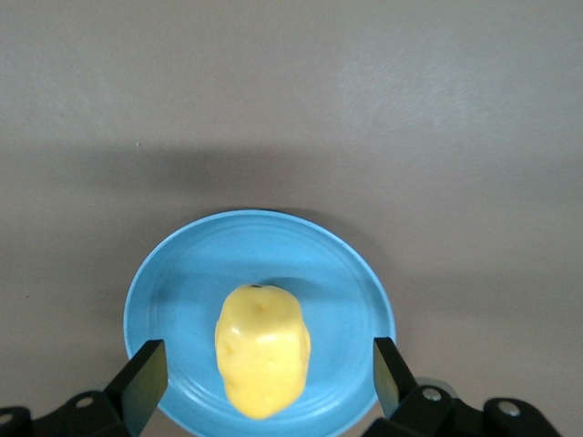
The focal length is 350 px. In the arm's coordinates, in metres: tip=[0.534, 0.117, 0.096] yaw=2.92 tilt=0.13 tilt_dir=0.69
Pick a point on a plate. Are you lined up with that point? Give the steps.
Plate: pixel (225, 250)
Going straight down, the gripper lands at: (288, 272)
Offset right in the picture ≈ -0.047 m
Offset up in the picture ≈ 0.016 m
Picture right, in the arm's axes = (cos(yaw), sin(yaw)) = (cos(2.92), sin(2.92)) = (-0.976, 0.220)
Picture up, in the arm's axes = (-sin(yaw), cos(yaw)) = (-0.220, -0.976)
Move = offset right × picture right + offset up × picture up = -0.047 × (-0.976, 0.220) + 0.016 × (-0.220, -0.976) = (0.042, -0.026) m
Goal = tip + move = (0.534, 0.117) + (0.042, -0.026) = (0.576, 0.091) m
Length of the move = √(0.042² + (-0.026)²) = 0.049 m
Lined up (within 0.02 m)? 0.049 ≥ 0.02, so no
